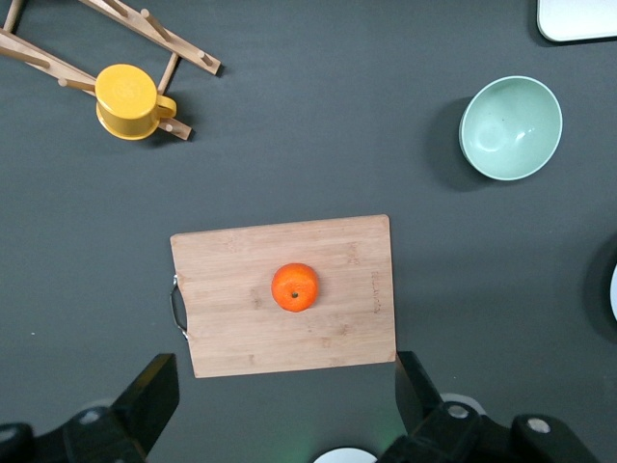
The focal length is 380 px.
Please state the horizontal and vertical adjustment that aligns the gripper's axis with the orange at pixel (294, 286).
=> 1.4cm to the left / 4.0cm down.
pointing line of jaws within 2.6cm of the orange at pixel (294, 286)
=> No.
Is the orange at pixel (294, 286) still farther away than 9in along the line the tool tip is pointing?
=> Yes.
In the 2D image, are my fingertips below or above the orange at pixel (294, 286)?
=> Below.
